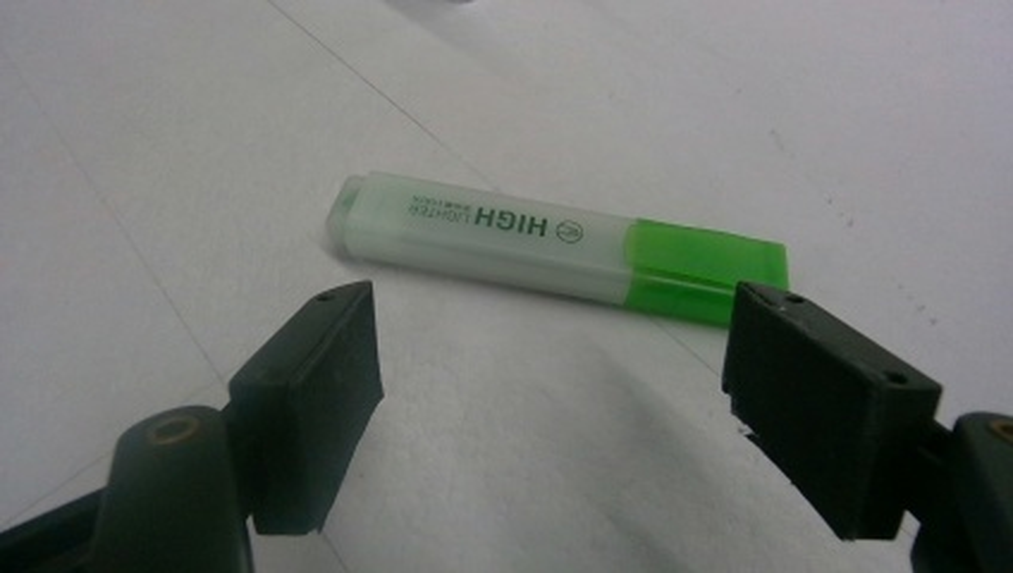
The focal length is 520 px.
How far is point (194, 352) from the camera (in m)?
0.13
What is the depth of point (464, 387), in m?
0.13
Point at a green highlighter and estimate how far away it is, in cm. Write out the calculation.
Position in the image: (646, 266)
Edges: (551, 289), (565, 210)
Apparent size = √((565 − 551)² + (289 − 210)²) = 80 px
Real size ≈ 2.1 cm
Depth = focal length × real size ÷ apparent size = 520 × 2.1 ÷ 80 = 13.7 cm
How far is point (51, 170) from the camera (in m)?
0.16
